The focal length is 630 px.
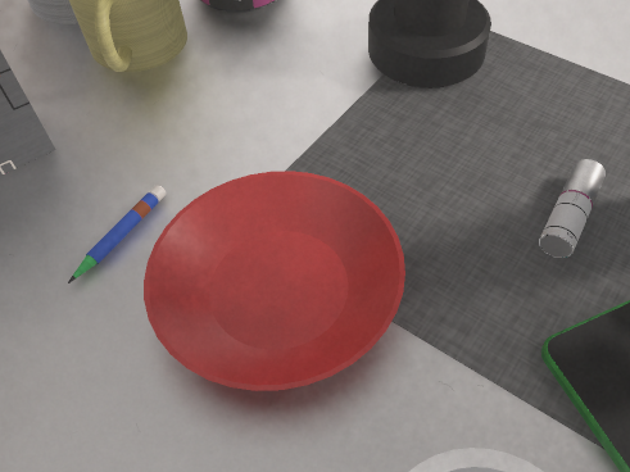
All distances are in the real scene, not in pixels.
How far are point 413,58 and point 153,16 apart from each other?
7.79 inches

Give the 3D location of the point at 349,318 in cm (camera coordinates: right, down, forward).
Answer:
(2.0, 4.7, 35.4)

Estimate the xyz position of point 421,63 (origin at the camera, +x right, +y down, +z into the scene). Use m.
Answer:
(0.078, -0.126, 0.455)

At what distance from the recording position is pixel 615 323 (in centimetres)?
34.1

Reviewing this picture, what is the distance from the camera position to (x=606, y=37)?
50.4 centimetres

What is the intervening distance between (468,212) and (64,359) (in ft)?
0.851

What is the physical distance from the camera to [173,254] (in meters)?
0.374

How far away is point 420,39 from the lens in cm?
45.7

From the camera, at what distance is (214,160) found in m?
0.444

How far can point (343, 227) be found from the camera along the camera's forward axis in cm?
38.8

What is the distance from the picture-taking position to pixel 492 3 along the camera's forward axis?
539 mm

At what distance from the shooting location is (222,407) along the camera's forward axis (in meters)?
0.337

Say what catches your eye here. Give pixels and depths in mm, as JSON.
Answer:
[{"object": "pen", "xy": [119, 231], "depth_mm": 401}, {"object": "plate", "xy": [273, 281], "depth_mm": 376}]
